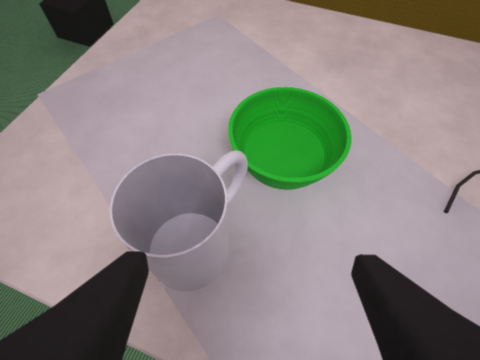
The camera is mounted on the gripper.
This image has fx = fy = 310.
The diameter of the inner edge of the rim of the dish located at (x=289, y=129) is 11.1 centimetres.
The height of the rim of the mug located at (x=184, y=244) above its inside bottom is 9.1 centimetres.
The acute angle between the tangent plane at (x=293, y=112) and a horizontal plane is 67°.
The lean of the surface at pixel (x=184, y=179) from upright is 1°.
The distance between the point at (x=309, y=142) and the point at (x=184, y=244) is 17.2 centimetres.
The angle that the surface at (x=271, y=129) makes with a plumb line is 90°.
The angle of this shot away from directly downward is 32°.
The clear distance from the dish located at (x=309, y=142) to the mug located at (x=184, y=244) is 0.6 centimetres.
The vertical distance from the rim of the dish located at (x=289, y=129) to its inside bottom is 3.6 centimetres.
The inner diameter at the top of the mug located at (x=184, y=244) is 7.0 centimetres.
